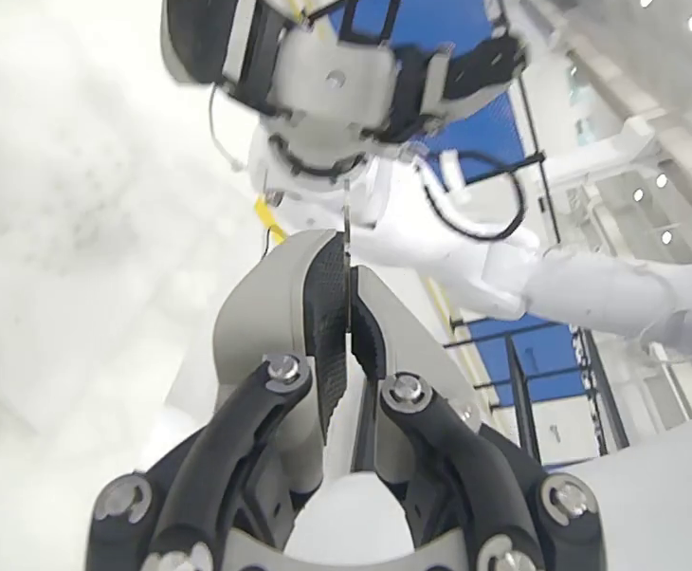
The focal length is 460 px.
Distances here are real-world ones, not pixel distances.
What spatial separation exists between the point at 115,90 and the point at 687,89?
7.107 m

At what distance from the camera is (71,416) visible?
0.931ft

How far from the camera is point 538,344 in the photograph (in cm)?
419.2

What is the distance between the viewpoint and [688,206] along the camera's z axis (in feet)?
17.356

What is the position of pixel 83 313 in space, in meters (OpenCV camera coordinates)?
(-0.176, 0.019, 0.306)

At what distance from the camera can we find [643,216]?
552.8 cm

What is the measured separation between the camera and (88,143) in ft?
1.100

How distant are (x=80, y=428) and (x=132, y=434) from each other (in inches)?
1.68

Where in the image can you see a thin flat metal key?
[348, 279]

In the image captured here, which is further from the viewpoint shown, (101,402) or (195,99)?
(195,99)

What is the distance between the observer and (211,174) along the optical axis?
0.474m

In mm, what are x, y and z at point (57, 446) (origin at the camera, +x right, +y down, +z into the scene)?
(-173, 96, 271)

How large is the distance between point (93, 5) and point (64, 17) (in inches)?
1.54

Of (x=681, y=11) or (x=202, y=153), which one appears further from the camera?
(x=681, y=11)

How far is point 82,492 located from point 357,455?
192.7 cm

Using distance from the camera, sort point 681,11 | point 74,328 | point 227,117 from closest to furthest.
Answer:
point 74,328, point 227,117, point 681,11

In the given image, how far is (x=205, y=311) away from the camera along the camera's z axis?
1.392 feet

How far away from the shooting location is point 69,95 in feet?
1.073
